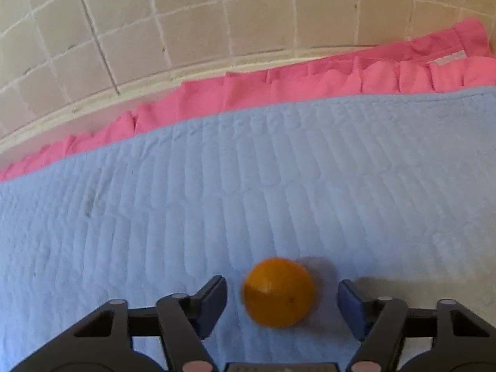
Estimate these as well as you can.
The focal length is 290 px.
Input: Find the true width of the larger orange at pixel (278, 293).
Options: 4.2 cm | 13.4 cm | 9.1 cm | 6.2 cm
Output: 4.2 cm
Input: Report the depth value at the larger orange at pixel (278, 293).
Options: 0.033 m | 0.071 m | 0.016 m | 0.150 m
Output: 0.150 m
